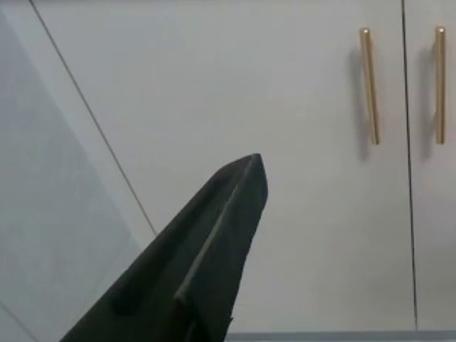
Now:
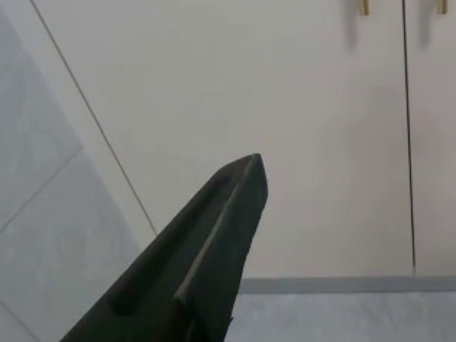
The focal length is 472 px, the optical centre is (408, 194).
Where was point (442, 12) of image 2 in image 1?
[440, 141]
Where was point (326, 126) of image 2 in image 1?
[341, 218]
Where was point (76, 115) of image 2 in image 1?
[125, 209]
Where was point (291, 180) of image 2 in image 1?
[310, 258]
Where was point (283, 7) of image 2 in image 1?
[306, 133]
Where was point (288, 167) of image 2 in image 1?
[307, 248]
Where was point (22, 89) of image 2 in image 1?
[85, 196]
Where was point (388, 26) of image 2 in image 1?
[395, 146]
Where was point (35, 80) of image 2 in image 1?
[94, 185]
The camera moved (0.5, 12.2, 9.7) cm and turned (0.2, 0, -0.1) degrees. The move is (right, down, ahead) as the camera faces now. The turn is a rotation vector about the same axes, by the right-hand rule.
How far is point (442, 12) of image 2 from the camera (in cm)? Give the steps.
Same point in image 1: (440, 141)
Lens distortion: small
Without the rotation = (440, 141) rotated by (-0.2, 0, 0.1) degrees = (440, 143)
Shift in y = 143 - 12 = 131 px
Pixels from centre = 143 - 194 = -51 px
Depth = (focal length × move down - pixels from centre × move ahead) / shift = (472 × 12.2 - (-51) × 9.7) / 131 = (5758.4 - (-494.7)) / 131 = 6253.1 / 131 = 47.7 cm
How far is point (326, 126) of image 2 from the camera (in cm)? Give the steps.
Same point in image 1: (341, 218)
Lens distortion: small
Without the rotation = (341, 218) rotated by (-0.2, 0, 0.1) degrees = (341, 220)
Shift in y = 220 - 126 = 94 px
Pixels from centre = 220 - 194 = 26 px
Depth = (focal length × move down - pixels from centre × move ahead) / shift = (472 × 12.2 - 26 × 9.7) / 94 = (5758.4 - 252.2) / 94 = 5506.2 / 94 = 58.6 cm
